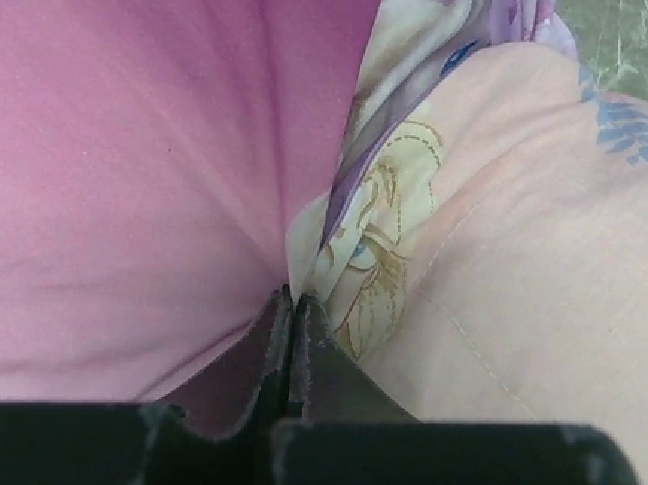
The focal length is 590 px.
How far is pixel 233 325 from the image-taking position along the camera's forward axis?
17.5 cm

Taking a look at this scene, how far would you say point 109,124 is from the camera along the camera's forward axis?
6.84 inches

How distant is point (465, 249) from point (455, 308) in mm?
16

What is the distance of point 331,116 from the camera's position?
0.552 feet

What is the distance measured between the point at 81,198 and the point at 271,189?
2.22 inches

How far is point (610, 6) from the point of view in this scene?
1.588 feet

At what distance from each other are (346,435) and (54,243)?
0.159 m

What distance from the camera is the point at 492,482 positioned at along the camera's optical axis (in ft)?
0.103

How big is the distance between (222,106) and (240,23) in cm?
2.6

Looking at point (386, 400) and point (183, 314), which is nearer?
point (386, 400)

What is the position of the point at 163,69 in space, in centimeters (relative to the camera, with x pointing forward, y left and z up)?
(17.6, 4.9, 5.3)

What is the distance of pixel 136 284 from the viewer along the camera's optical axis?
173 millimetres

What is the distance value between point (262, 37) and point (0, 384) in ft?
0.418

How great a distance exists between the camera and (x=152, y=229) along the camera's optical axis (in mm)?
174

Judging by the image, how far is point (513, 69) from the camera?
6.50 inches

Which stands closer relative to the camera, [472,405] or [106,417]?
[106,417]

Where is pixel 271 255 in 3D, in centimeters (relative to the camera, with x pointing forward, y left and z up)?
(17.7, 1.6, -0.4)

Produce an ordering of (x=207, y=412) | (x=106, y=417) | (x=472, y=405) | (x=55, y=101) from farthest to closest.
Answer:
(x=55, y=101) → (x=472, y=405) → (x=207, y=412) → (x=106, y=417)

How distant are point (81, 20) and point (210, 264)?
0.272 feet

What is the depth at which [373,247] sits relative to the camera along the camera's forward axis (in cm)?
15.4

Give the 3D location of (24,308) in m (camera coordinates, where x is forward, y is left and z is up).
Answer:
(0.168, 0.087, -0.019)

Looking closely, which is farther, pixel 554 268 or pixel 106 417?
pixel 554 268

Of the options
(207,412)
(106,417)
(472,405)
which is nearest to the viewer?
(106,417)
